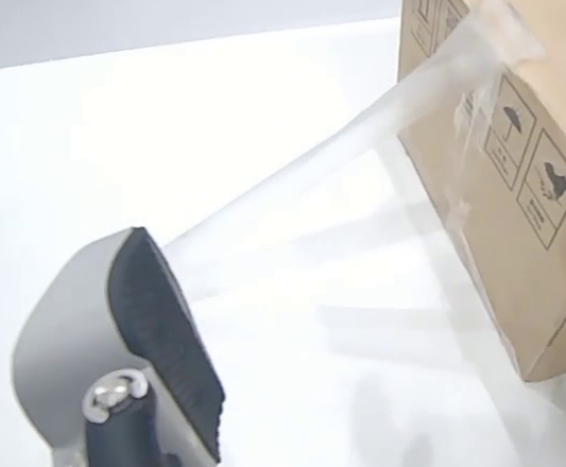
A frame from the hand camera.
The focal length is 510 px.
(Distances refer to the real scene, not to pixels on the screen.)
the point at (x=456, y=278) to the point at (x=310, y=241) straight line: 0.106m
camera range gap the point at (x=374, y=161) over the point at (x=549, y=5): 0.170m
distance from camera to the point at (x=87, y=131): 0.453m
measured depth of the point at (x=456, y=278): 0.330m
